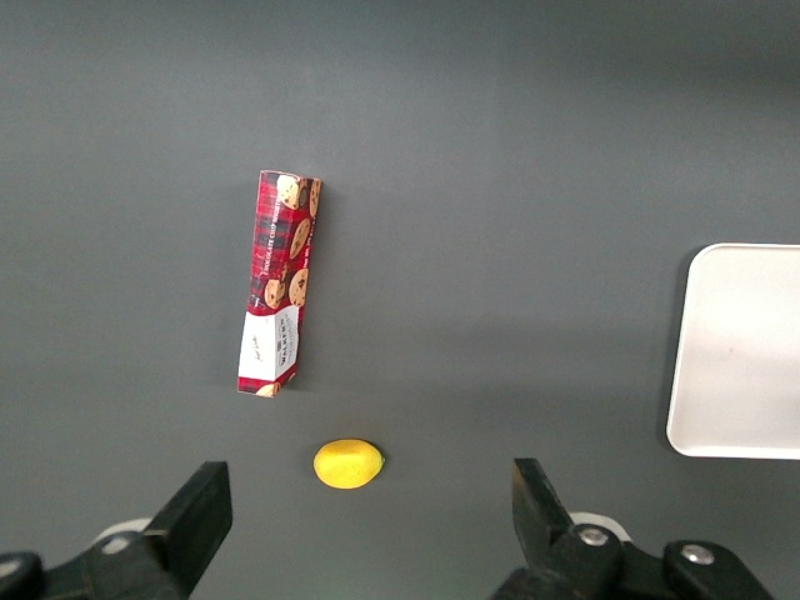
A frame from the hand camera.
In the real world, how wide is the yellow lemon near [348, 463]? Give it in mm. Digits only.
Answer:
57
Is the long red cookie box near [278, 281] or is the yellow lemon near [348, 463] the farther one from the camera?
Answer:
yellow lemon
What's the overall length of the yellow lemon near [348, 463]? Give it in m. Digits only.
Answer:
0.084
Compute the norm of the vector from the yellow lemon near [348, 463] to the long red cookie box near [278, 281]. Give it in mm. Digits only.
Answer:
227
